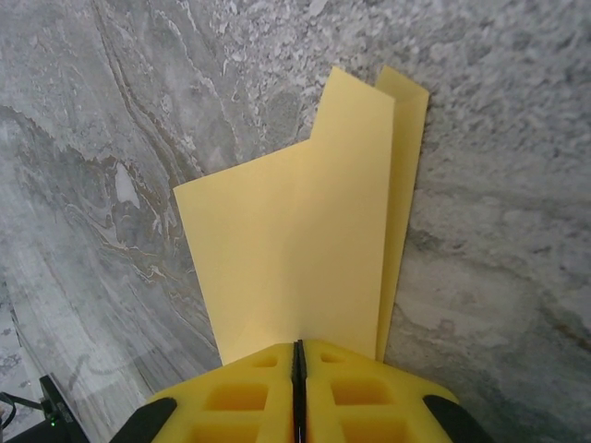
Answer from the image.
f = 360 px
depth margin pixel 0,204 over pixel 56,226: 147 mm.
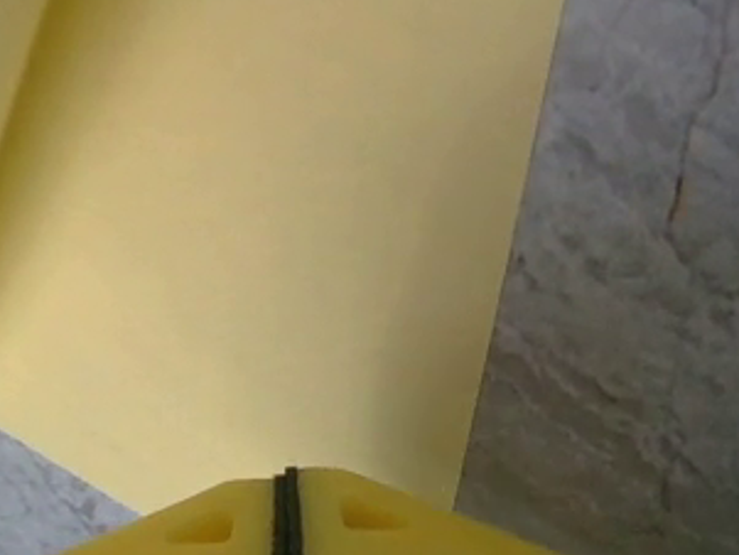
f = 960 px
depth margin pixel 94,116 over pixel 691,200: 30 mm.
